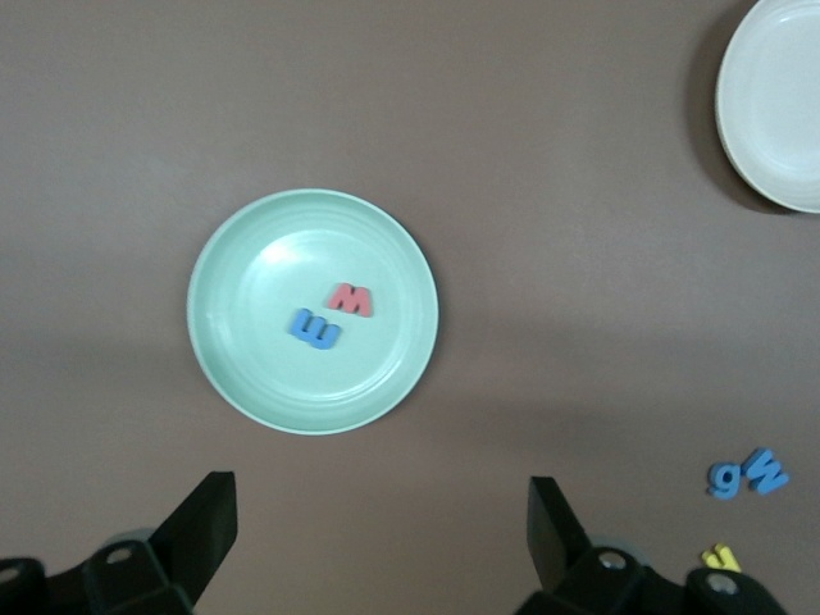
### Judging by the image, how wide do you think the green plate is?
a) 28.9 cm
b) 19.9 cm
b)

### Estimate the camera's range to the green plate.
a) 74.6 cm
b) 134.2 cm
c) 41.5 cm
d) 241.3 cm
c)

